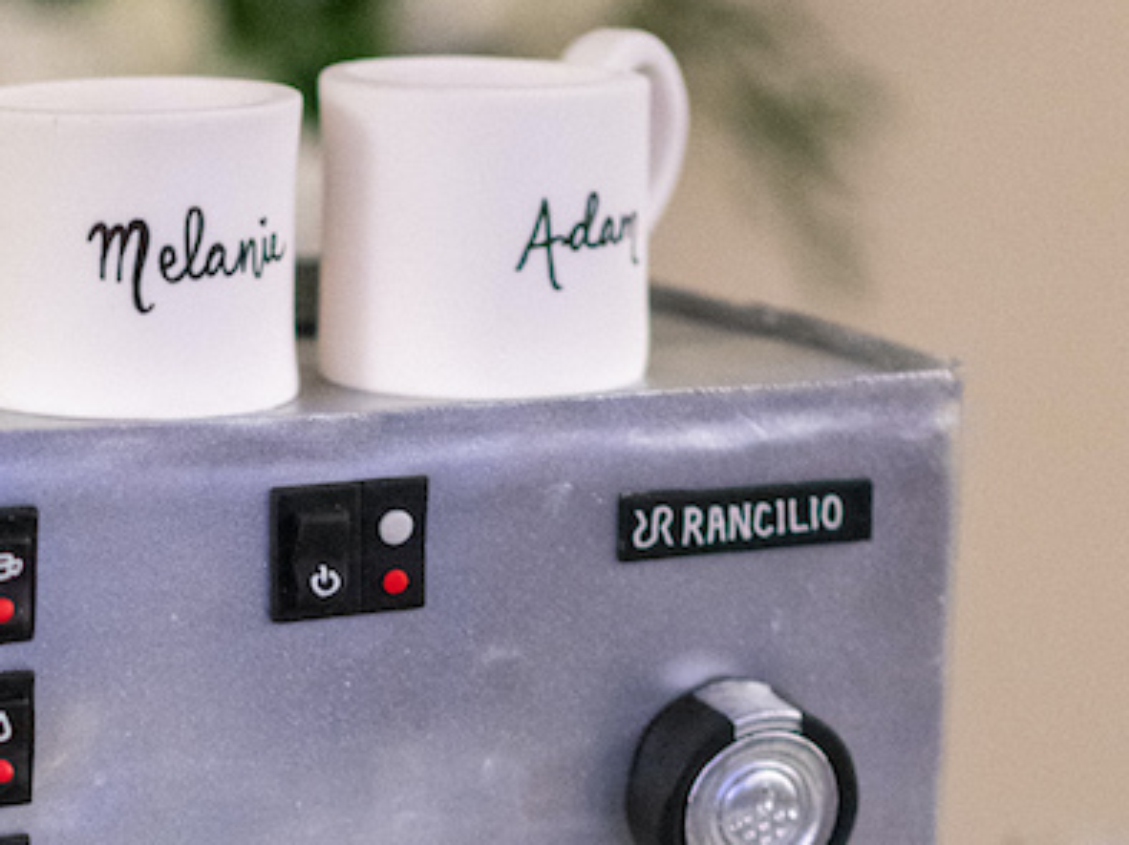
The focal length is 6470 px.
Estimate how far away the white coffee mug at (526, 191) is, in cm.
143.8
